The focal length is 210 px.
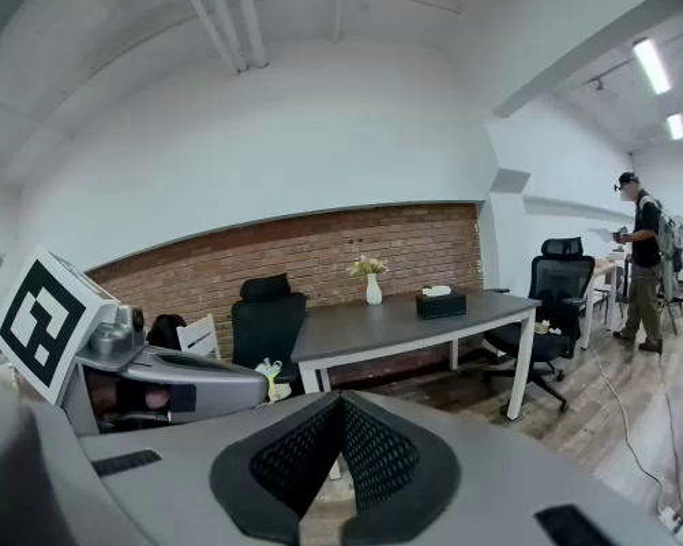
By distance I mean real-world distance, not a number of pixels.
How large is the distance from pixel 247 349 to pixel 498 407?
1682mm

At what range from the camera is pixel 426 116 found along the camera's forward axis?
1.38 metres

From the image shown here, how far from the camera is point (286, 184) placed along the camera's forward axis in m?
1.29

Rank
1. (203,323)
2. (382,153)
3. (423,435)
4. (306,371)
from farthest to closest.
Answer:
(382,153), (203,323), (306,371), (423,435)

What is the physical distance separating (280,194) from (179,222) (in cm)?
74.2

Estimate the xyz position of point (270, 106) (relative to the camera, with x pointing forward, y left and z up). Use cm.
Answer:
(124.3, 50.9, 121.0)

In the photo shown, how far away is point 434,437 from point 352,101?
6.055 ft

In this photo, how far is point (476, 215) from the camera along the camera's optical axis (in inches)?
62.69

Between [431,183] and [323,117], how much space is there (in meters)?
0.91

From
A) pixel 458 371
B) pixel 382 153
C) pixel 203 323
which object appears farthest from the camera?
pixel 458 371

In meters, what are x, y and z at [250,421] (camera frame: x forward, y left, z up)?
(0.071, 0.040, -0.063)

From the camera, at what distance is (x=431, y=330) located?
0.73 m

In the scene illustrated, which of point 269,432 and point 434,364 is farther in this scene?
point 434,364

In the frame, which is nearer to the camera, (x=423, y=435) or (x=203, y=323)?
(x=423, y=435)

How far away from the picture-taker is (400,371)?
5.082ft

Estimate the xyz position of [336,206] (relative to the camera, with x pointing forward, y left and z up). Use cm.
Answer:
(133.4, 3.7, 44.3)

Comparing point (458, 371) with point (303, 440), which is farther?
point (458, 371)

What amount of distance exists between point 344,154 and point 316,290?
978 millimetres

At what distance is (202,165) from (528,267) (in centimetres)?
270.6

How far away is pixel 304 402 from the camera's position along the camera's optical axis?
9.5cm

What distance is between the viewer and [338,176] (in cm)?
132.6

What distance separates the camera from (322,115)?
4.243ft

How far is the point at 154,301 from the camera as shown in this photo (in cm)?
131.3
